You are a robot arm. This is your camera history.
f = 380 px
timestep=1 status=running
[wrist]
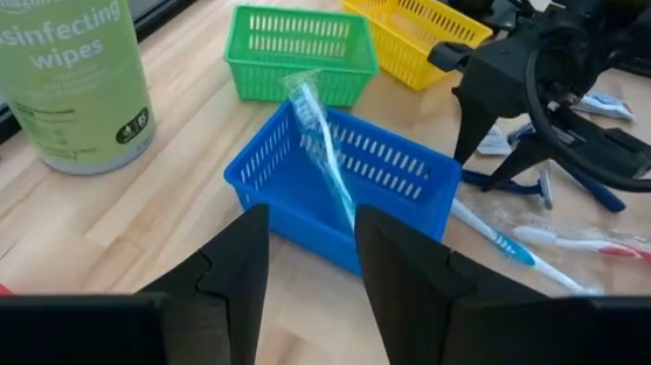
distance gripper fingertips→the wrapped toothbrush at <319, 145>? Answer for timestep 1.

roughly 0.201 meters

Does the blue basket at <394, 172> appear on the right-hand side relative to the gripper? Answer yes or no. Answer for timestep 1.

yes

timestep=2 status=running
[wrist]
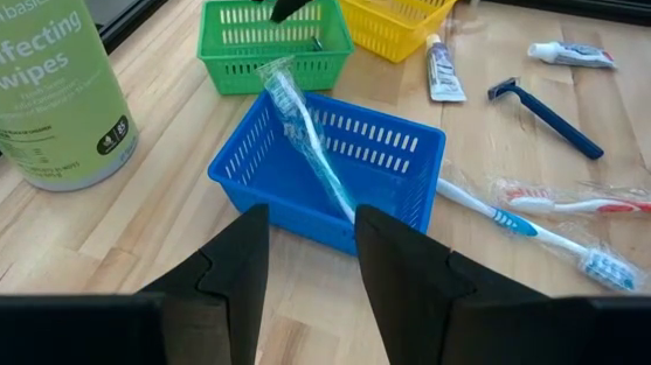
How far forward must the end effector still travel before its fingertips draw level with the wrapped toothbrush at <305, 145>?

roughly 0.189 meters

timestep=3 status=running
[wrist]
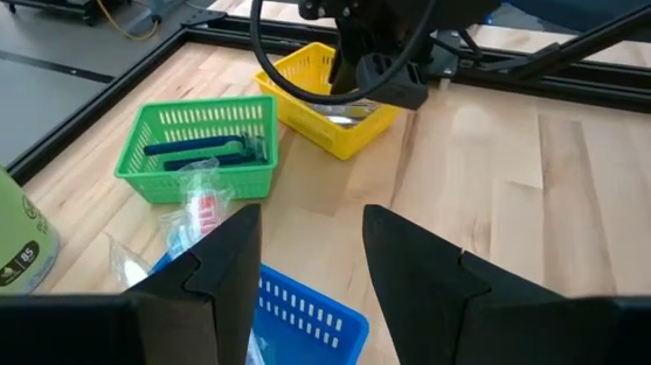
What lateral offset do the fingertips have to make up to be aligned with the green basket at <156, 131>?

left by 0.153 meters

